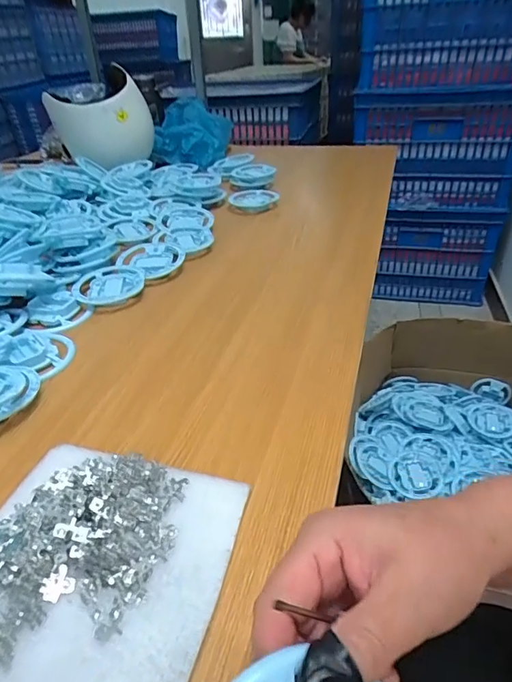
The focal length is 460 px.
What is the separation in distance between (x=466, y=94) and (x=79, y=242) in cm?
132.1

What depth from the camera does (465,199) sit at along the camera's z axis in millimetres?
1752

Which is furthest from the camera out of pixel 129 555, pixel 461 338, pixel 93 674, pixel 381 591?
pixel 461 338

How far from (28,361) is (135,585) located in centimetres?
31.6

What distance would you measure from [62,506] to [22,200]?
78.8cm

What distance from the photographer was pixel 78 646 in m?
0.277

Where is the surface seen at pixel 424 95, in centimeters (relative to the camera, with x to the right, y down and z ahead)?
(54.9, -80.1, 149.8)

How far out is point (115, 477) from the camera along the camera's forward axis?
369mm

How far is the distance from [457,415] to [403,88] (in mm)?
1039

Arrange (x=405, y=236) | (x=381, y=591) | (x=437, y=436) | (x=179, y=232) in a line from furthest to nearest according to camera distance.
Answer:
1. (x=405, y=236)
2. (x=437, y=436)
3. (x=179, y=232)
4. (x=381, y=591)

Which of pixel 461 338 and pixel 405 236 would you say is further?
pixel 405 236

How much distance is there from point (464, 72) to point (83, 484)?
168.7cm

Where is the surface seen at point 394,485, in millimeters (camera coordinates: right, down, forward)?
(283, 296, 942)

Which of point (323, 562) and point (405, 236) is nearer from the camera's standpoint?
point (323, 562)

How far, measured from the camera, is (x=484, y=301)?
205.5cm

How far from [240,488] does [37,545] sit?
0.491ft

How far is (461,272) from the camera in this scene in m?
1.995

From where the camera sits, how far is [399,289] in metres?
2.109

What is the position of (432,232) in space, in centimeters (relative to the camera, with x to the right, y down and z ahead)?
(72.1, -44.5, 187.7)

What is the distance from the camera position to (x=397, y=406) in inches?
45.01

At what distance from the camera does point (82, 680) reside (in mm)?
262

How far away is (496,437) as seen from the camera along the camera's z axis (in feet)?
3.597

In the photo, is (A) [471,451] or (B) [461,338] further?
(B) [461,338]
